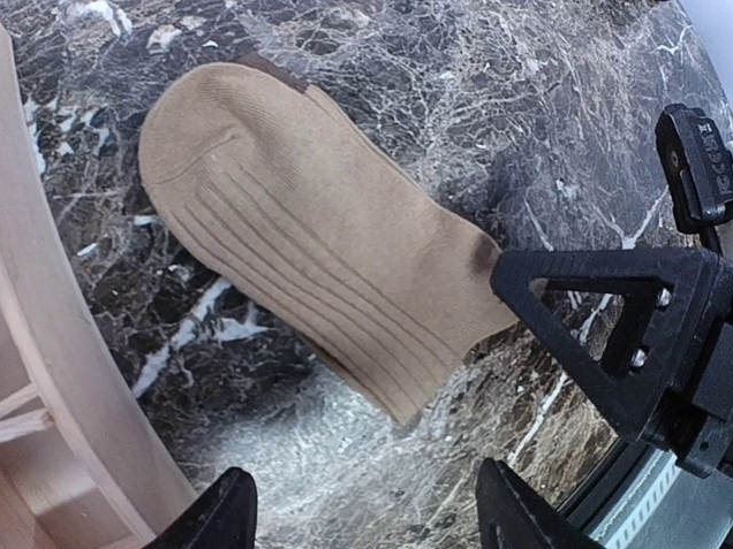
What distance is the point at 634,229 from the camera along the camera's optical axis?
0.756ft

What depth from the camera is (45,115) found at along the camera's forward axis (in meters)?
0.12

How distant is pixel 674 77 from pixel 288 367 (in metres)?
0.44

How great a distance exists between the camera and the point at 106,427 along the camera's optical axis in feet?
0.31

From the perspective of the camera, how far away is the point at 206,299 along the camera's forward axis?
14.1cm

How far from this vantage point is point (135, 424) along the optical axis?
0.388 ft

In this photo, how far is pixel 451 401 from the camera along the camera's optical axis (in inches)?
6.91

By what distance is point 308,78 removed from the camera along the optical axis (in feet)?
0.51

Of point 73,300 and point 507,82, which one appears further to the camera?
point 507,82

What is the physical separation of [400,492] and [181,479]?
0.322 ft

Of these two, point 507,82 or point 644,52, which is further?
point 644,52

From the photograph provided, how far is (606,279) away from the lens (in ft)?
0.41

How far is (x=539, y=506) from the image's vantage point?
6.4 cm

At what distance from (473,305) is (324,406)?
0.242 feet

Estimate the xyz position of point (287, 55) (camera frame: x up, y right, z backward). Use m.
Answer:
(0.096, -0.034, -0.154)

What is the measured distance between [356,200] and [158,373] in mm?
101

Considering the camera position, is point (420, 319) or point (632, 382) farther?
point (420, 319)

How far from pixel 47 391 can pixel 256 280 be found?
0.08 m

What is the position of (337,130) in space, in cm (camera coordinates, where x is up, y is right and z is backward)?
(5.6, -1.1, -14.8)

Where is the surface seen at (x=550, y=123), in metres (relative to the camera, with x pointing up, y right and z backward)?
(0.089, 0.108, -0.205)

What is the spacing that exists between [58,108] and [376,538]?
0.788 ft

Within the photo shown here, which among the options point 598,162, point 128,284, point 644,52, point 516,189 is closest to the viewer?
point 128,284

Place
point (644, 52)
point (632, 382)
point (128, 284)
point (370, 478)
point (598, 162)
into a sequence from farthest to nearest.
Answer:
point (644, 52) → point (598, 162) → point (370, 478) → point (128, 284) → point (632, 382)
